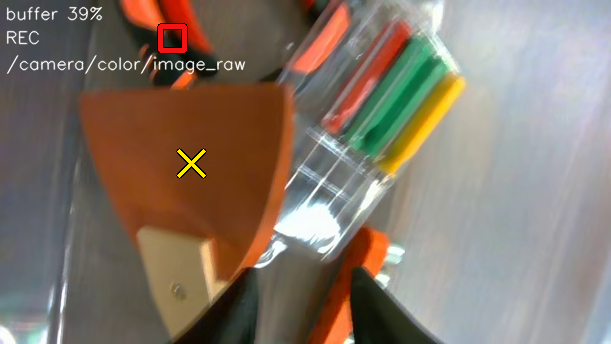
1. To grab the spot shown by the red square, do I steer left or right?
left
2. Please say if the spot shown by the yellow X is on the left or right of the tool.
left
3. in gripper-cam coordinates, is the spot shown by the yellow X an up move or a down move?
up
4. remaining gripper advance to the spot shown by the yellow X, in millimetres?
27
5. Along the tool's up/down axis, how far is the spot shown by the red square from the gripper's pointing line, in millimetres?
66 up
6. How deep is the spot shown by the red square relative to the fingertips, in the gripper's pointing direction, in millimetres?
64
